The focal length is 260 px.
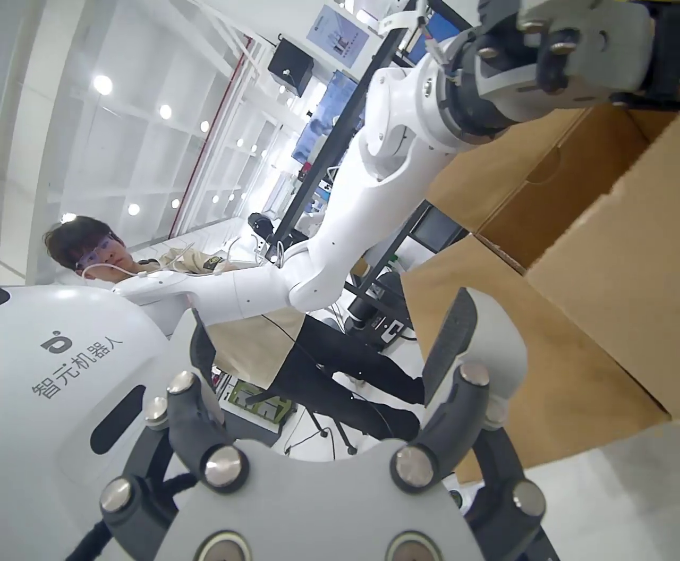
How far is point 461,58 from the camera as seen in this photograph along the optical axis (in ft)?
0.481

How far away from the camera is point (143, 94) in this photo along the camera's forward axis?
9.776ft

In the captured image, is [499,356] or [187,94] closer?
[499,356]

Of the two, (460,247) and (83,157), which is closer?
(460,247)

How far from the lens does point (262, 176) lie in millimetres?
5264

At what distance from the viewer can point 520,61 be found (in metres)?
0.117

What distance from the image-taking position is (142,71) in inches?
109.64

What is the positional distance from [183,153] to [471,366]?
5259 millimetres

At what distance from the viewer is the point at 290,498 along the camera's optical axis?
5.3 centimetres

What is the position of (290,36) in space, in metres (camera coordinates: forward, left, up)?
(2.532, 0.445, 2.550)

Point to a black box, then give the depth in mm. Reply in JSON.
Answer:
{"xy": [291, 67], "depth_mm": 2764}

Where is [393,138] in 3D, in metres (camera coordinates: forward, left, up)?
(0.232, -0.056, 0.129)

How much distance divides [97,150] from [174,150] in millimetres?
1261

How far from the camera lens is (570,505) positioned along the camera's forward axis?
0.229 meters

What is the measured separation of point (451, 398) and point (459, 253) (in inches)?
12.33

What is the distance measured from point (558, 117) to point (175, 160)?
16.668ft

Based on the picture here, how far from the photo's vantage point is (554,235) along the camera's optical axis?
13.31 inches

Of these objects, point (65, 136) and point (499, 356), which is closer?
point (499, 356)
